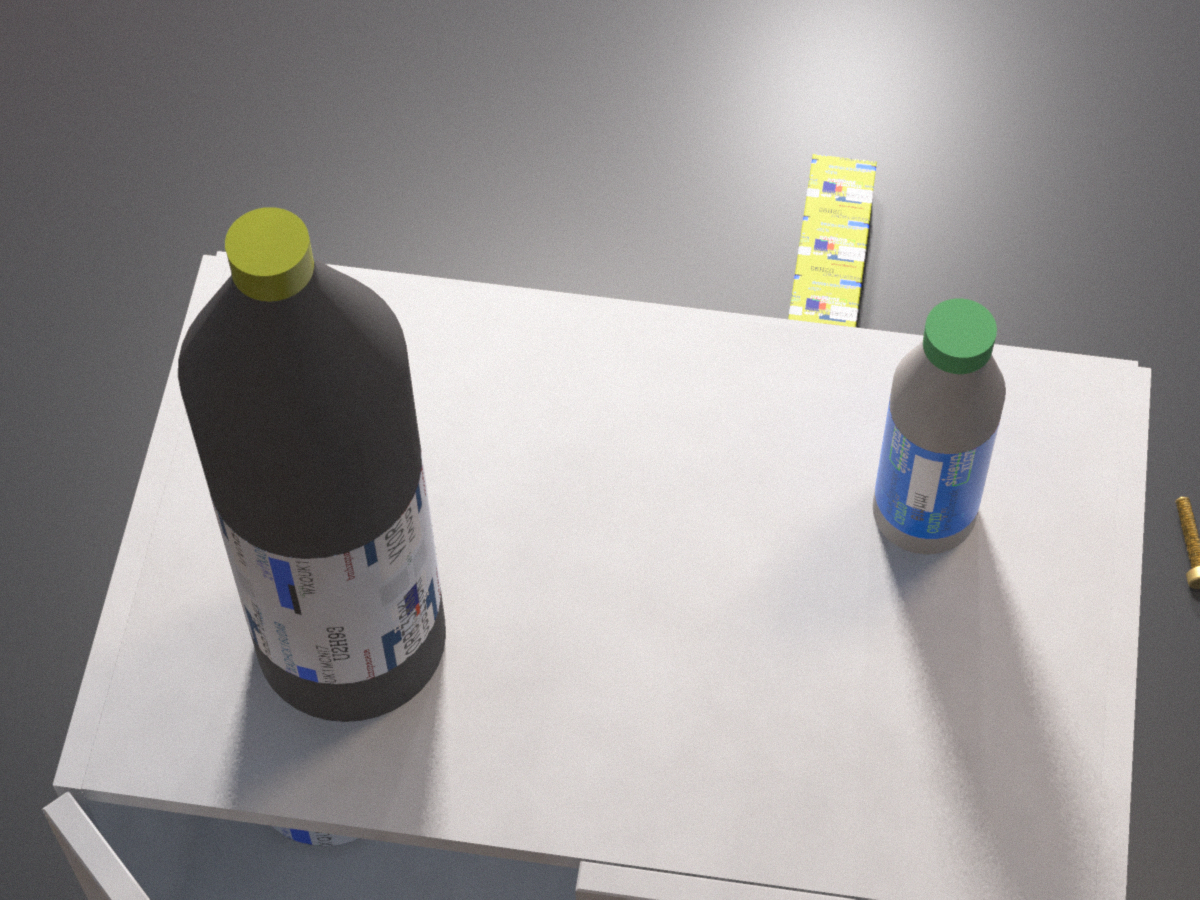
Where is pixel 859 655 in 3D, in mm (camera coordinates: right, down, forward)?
(119, 94, 1155)

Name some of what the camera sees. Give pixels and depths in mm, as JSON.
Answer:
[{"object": "bottle", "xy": [316, 474], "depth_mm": 953}, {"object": "box", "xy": [833, 241], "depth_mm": 1807}]

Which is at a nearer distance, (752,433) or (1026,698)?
(1026,698)

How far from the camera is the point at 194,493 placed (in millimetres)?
1203

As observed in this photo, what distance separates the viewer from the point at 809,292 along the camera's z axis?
70.25 inches

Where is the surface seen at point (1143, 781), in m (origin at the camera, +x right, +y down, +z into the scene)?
(0.352, 0.215, 1.632)

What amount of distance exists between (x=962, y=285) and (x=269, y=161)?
52.6 cm

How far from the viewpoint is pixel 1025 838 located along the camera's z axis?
110.9 centimetres

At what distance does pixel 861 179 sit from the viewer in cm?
183.5

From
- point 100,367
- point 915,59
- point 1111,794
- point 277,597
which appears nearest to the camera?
point 277,597

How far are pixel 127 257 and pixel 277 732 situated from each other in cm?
79.0

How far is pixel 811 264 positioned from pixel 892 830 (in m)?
0.75

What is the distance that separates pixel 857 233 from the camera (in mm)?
1810

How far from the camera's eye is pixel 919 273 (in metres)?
1.84

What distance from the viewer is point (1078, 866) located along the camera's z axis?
1102 mm

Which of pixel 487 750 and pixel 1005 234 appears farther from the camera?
pixel 1005 234

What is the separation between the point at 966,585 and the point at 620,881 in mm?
217

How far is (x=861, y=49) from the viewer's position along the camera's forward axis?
6.388 ft
